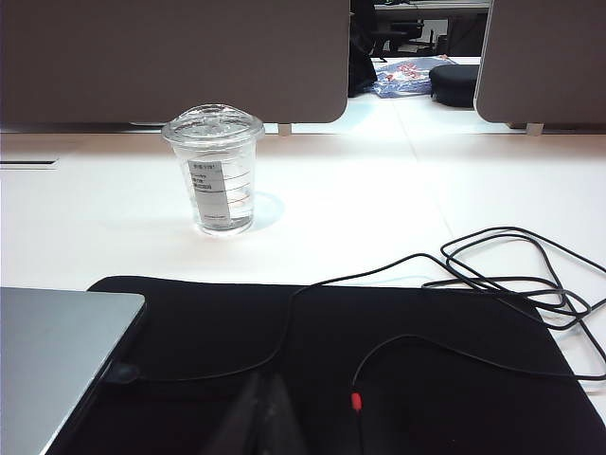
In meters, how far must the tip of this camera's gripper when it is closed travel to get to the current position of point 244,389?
0.19

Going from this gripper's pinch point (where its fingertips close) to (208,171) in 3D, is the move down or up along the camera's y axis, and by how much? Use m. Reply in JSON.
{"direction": "up", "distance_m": 0.088}

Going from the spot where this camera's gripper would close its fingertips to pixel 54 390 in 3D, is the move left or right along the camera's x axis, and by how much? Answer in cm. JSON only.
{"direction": "left", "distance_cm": 13.8}

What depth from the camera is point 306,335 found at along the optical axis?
311mm

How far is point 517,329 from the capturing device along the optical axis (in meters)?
0.31

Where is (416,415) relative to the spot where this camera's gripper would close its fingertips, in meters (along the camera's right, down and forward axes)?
(0.072, 0.073, 0.157)

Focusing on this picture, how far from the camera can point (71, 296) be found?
1.057 ft

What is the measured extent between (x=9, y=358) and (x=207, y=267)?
0.16 m

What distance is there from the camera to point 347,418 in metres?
0.25

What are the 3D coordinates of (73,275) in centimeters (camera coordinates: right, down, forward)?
(-21.0, 4.4, 38.7)

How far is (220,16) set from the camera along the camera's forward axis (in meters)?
0.61

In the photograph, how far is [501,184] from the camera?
0.54 meters

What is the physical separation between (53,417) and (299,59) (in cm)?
55.3

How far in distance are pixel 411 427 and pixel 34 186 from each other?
54.0 cm

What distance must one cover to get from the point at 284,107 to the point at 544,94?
1.305 feet

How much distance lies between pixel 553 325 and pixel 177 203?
397 mm

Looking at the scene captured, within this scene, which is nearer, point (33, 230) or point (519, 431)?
point (519, 431)

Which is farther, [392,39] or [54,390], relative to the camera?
[392,39]

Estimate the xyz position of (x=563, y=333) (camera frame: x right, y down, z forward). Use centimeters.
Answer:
(18.6, 7.8, 31.6)

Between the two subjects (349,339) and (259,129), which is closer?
(349,339)

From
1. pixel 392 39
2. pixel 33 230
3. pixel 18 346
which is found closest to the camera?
pixel 18 346

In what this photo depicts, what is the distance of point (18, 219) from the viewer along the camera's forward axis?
48.0 centimetres

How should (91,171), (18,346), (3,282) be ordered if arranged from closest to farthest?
1. (18,346)
2. (3,282)
3. (91,171)

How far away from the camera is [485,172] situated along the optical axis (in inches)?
22.64

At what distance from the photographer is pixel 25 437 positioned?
0.730 ft

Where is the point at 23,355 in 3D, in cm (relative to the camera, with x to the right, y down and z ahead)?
(-18.0, 8.2, 27.2)

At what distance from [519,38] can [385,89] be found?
35.1 cm
